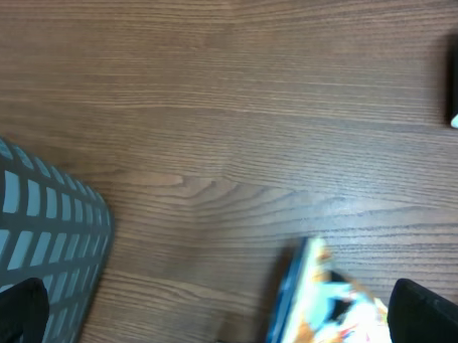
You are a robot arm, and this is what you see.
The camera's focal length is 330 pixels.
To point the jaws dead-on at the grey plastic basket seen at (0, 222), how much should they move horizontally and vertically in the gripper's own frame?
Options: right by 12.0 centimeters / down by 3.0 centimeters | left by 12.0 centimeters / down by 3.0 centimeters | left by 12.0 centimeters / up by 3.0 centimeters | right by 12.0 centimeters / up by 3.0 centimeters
left by 12.0 centimeters / down by 3.0 centimeters
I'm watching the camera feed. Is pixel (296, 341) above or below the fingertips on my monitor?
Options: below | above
below
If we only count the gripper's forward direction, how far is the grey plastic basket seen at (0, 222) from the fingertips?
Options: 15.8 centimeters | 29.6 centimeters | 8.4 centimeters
8.4 centimeters
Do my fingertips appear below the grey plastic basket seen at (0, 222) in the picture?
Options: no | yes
yes
